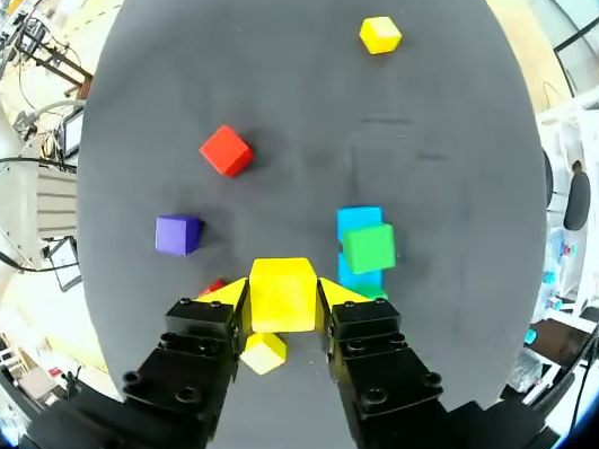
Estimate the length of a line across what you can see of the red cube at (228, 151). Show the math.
Physical span ≈ 3.0 cm
Opposite edges: (214, 166), (241, 139)
Span in pixels = √((241 - 214)² + (166 - 139)²) = 38 px
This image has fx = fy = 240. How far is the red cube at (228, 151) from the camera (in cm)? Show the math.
Distance from the camera = focal length · physical span / span in pixels = 240 · 3.0 / 38 = 18.9 cm
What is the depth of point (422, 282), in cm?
20.5
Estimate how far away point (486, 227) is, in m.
0.206
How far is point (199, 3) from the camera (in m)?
0.221
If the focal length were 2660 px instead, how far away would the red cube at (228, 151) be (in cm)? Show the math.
Distance from the camera = focal length · physical span / span in pixels = 2660 · 3.0 / 38 = 210.0 cm
